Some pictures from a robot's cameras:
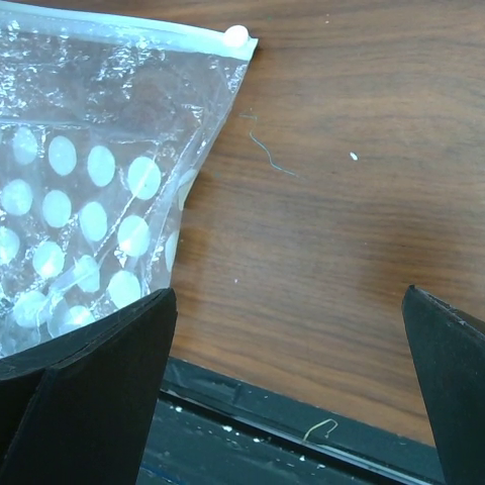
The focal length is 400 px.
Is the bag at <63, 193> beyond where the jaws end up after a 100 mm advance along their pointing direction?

Yes.

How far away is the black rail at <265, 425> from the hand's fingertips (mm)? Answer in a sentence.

Measured at the fingertips, my distance to the black rail at <265, 425> is 168 mm.

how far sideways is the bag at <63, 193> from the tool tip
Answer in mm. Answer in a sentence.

The horizontal offset in the image from the tool tip to the bag at <63, 193> is 176 mm to the left.

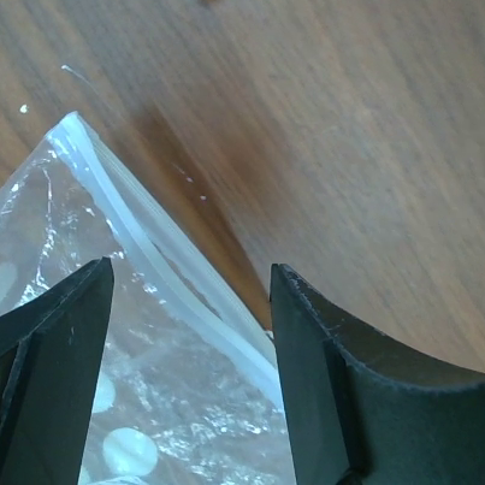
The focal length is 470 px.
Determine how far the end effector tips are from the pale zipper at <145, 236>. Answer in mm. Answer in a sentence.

The gap between the jaw tips and the pale zipper at <145, 236> is about 26 mm.

